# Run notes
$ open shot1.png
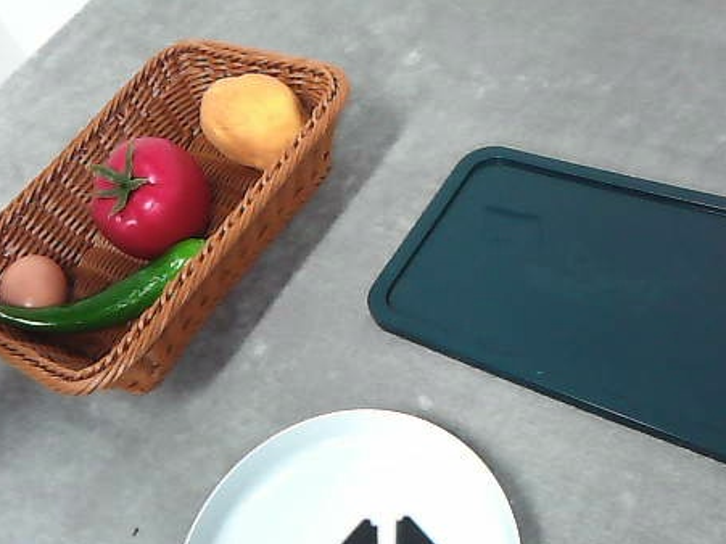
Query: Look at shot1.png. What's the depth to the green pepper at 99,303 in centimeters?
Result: Roughly 49.0 centimetres.
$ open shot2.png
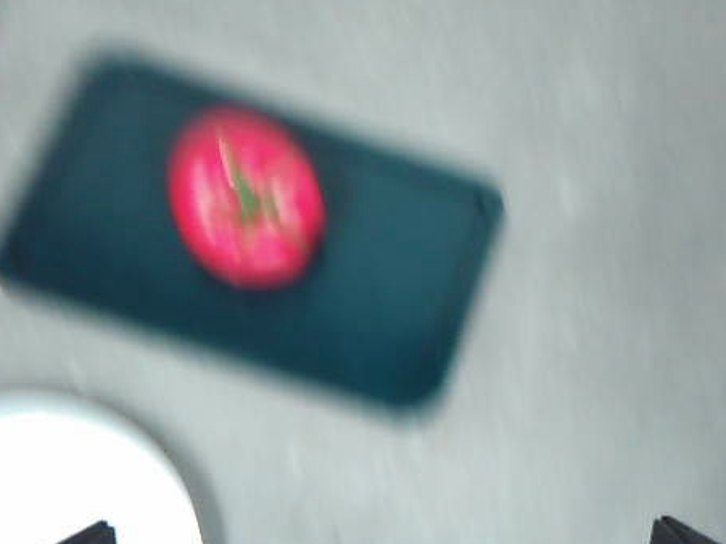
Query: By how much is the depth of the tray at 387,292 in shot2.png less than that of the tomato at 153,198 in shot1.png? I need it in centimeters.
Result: 6.4 centimetres.
